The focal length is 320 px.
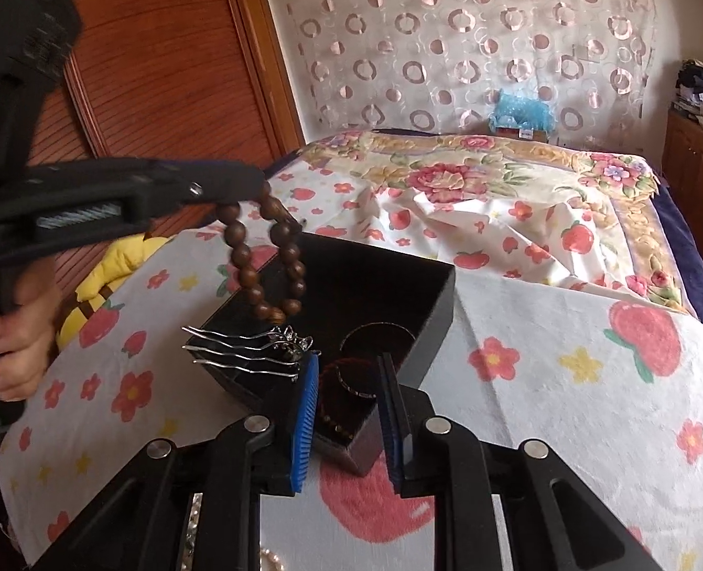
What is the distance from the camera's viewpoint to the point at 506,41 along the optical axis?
48.75 inches

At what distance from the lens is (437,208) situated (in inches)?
31.17

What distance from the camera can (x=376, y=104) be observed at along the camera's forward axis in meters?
1.838

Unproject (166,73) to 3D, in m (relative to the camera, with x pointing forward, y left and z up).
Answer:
(0.719, 0.573, 0.658)

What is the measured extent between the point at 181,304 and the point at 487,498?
0.332 m

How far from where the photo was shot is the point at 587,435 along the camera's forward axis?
0.141 metres

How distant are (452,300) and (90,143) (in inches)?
36.36

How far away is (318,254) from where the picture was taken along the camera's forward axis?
247 mm

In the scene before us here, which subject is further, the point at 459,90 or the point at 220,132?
the point at 459,90

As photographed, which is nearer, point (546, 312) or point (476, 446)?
point (476, 446)

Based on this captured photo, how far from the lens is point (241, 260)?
0.508 feet

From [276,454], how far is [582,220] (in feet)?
2.290

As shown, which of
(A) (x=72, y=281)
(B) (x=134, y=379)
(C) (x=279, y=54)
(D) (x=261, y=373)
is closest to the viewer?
(D) (x=261, y=373)

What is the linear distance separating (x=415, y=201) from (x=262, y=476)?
82.7 centimetres

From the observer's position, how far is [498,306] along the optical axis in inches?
9.04

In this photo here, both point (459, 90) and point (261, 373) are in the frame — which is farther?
point (459, 90)

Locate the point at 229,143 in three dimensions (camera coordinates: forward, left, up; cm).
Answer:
(104.2, 44.4, 51.8)

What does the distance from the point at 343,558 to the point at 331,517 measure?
2.6 centimetres

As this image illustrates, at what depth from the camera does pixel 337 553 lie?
0.128m

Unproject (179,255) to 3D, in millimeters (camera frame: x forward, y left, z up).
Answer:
(389, 231, 41)

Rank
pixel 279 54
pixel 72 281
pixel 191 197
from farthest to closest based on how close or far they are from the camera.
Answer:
pixel 279 54
pixel 72 281
pixel 191 197

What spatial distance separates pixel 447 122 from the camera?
173.9cm

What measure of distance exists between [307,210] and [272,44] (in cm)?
162.9
